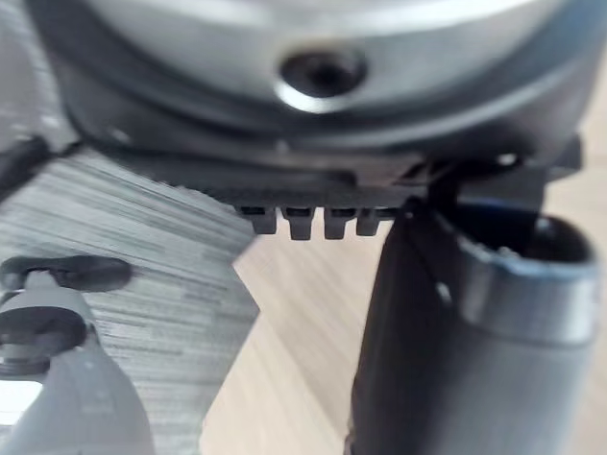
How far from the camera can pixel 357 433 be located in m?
0.061

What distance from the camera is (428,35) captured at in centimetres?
3.9

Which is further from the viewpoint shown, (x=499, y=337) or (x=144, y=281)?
(x=144, y=281)

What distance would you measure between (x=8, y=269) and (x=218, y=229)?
363mm

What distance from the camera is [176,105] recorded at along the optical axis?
0.047m

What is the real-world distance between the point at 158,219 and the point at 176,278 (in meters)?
0.147

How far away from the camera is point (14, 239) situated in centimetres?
50.1

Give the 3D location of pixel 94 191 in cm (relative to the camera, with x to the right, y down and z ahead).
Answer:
(-37.7, -6.4, 53.9)

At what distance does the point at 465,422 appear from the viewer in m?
0.041

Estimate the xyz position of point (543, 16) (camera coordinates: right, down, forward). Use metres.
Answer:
(0.031, -0.027, 0.036)

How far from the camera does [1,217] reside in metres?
0.481

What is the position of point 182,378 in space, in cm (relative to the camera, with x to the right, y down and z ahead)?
(-32.5, 40.9, 76.8)

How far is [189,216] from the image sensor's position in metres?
0.635

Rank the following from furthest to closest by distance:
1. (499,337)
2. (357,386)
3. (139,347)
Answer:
(139,347) > (357,386) > (499,337)

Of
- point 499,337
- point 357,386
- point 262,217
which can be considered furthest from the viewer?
point 262,217

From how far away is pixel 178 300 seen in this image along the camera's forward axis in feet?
2.253

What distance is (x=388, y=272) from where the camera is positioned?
2.22 inches

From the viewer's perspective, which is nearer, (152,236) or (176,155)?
(176,155)

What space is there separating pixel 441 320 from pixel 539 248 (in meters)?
0.020

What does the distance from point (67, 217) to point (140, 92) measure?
24.61 inches

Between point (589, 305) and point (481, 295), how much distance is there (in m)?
0.014

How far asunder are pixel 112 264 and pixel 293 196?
2.101 ft

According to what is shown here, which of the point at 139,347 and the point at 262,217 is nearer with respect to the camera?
the point at 262,217
